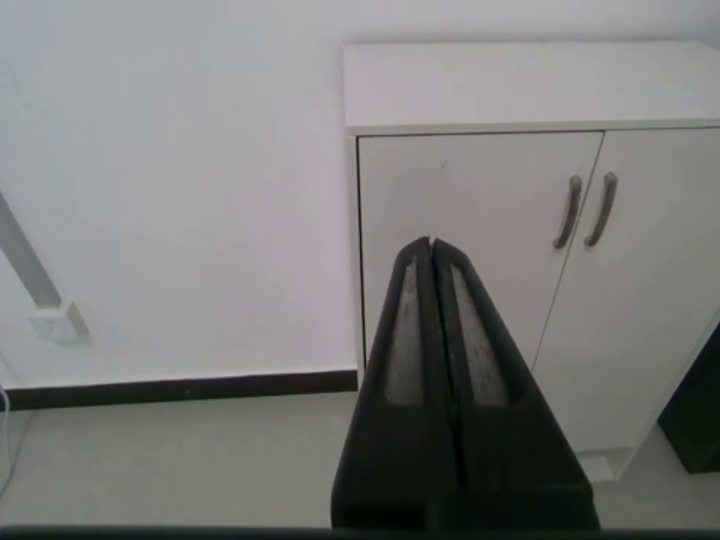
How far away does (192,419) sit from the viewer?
3.781ft

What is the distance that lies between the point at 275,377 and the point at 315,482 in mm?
249

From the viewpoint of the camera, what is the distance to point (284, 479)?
104.4cm

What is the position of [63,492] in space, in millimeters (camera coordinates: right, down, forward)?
(-611, 461, 1051)

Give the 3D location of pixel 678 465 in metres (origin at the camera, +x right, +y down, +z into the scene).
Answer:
(0.707, 0.435, 1.041)

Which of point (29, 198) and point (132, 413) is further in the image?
point (132, 413)

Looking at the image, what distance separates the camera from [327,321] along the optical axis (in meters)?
1.055

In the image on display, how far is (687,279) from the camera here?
2.063 feet

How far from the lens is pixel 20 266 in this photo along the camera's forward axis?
2.966ft

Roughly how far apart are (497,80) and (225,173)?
1.508 feet

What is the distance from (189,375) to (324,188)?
57.9cm

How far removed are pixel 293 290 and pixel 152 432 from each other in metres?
0.489

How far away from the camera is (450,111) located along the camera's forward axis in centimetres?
48.6

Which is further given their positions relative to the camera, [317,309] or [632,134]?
[317,309]

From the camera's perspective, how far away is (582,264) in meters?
0.602

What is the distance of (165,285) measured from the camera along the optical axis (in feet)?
3.173

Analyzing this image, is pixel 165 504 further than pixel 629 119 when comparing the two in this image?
Yes
